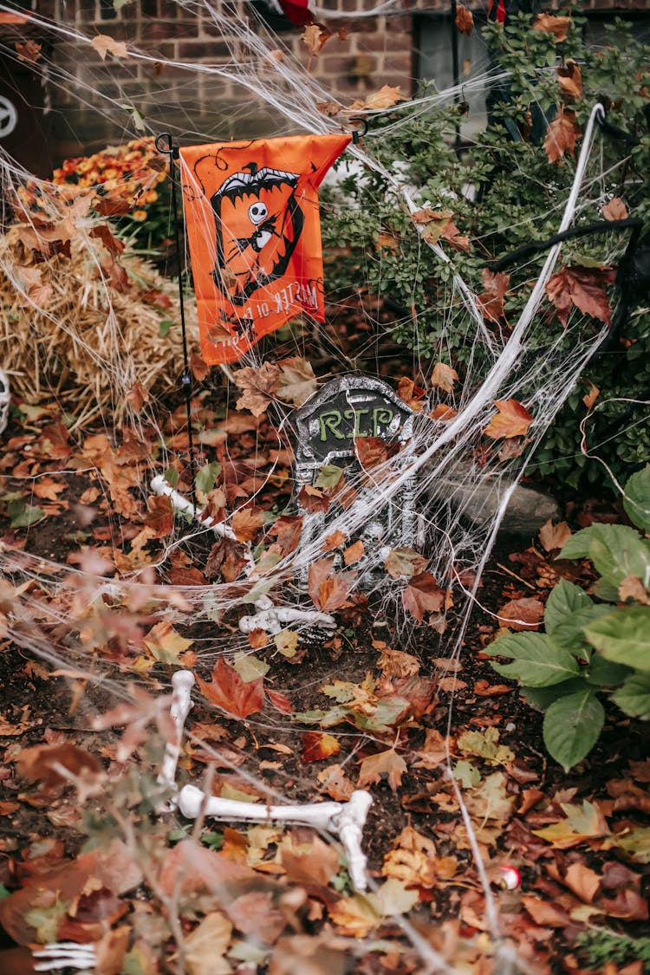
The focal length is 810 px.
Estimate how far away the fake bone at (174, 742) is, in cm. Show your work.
Opposite edges: (185, 669), (165, 811)
Physical size ~ 40.7 cm
Apparent size = sqrt((185 - 165)**2 + (811 - 669)**2) = 143 px
Distance = focal length * physical size / apparent size = 810 * 40.7 / 143 = 230.5 cm
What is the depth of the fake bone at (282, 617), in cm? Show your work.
Opposite edges: (239, 620), (336, 625)
Physical size ~ 32.3 cm
Apparent size = sqrt((336 - 239)**2 + (625 - 620)**2) = 97 px
Distance = focal length * physical size / apparent size = 810 * 32.3 / 97 = 269.7 cm
